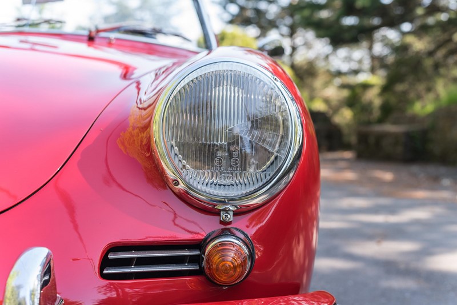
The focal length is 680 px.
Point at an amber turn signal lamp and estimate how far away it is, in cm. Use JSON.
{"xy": [227, 256], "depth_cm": 86.5}
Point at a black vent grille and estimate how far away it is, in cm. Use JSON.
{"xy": [150, 261], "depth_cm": 88.6}
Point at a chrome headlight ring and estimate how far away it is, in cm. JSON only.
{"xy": [224, 144], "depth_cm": 90.2}
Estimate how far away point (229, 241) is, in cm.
87.5
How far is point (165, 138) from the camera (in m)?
0.889
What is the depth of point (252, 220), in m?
0.908
